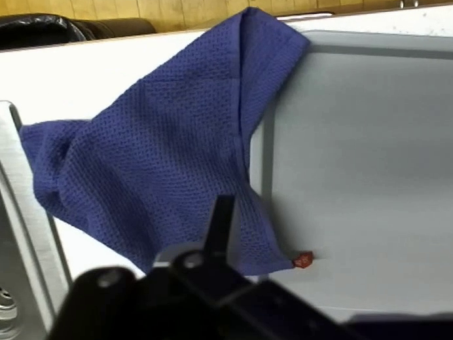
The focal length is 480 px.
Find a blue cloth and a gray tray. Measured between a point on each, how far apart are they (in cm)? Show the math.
Blue cloth: at (133, 167), depth ≈ 43.5 cm
Gray tray: at (416, 122), depth ≈ 43.1 cm
Difference in the image plane ≈ 25.9 cm
Depth difference = 43.5 − 43.1 = 0.4 cm
Straight-line distance = √(difference in the image plane² + depth difference²) = √(25.9² + 0.4²) = 25.9 cm
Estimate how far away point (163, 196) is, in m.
0.446
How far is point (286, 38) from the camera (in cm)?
39.7
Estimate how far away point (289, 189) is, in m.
0.461
